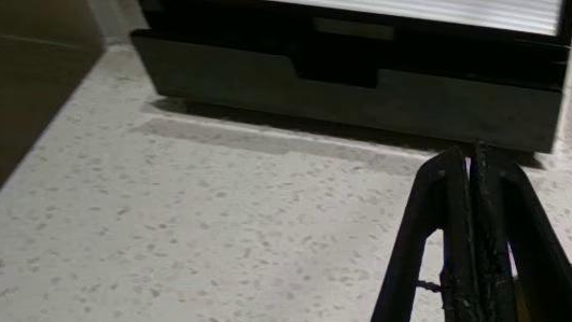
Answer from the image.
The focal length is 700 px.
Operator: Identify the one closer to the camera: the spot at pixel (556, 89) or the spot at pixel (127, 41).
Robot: spot at pixel (556, 89)
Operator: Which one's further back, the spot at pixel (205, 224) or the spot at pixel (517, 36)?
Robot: spot at pixel (205, 224)
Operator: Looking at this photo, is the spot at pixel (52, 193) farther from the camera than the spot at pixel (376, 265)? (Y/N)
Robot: Y.
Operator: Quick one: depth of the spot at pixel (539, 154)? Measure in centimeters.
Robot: 34.3
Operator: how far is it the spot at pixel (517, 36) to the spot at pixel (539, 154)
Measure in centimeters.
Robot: 7.0
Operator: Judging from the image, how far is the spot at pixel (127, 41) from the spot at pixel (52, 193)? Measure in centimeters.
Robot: 11.6
